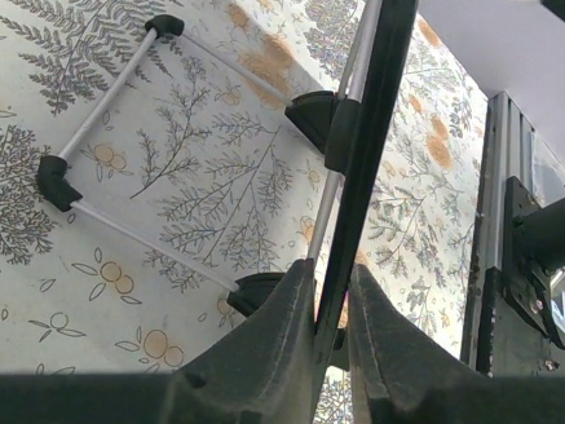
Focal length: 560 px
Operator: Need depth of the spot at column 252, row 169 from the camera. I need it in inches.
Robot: About 13.4 inches
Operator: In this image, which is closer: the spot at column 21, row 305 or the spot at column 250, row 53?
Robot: The spot at column 21, row 305
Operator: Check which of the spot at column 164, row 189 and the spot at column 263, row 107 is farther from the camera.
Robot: The spot at column 263, row 107
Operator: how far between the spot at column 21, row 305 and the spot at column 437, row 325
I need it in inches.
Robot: About 11.0 inches
